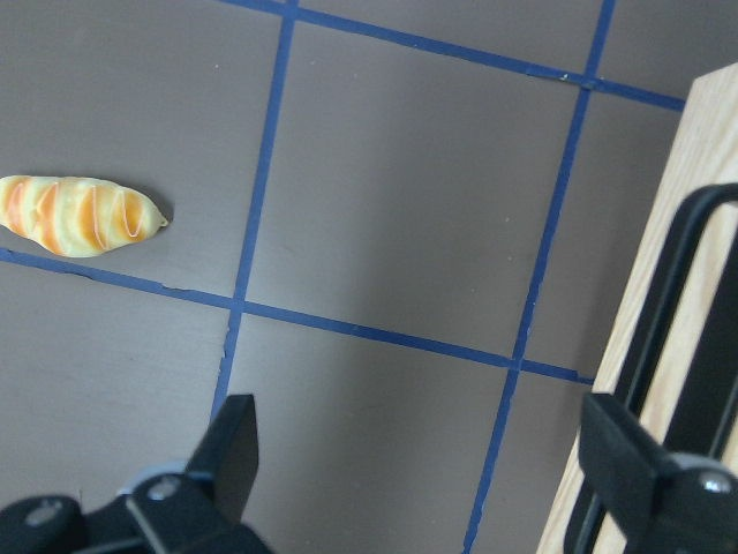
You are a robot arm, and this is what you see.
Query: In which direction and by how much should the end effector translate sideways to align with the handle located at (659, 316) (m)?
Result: For the handle located at (659, 316): 0.088 metres to the right.
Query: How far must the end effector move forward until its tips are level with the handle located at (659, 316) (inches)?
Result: Something like 1.6 inches.
